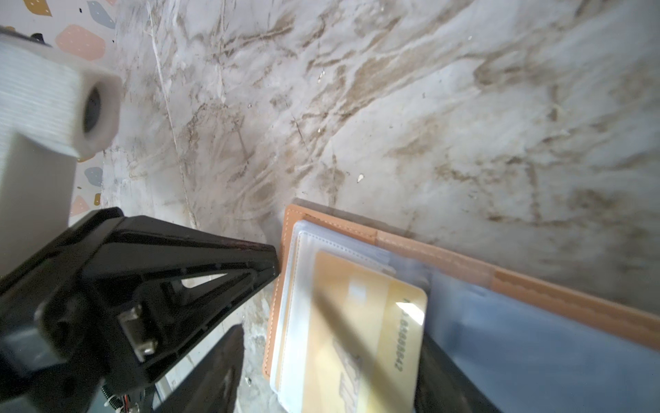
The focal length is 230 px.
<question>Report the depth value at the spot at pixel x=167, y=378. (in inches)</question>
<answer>9.8 inches.</answer>
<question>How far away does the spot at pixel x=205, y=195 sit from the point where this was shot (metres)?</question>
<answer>0.202 metres.</answer>
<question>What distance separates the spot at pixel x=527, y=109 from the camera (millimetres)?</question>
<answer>77 millimetres.</answer>
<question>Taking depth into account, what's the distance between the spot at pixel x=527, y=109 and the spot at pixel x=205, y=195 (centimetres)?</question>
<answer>21.4 centimetres.</answer>
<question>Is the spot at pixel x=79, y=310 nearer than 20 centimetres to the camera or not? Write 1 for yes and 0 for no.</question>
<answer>1</answer>
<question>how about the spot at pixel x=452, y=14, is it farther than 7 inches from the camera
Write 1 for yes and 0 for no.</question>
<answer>0</answer>
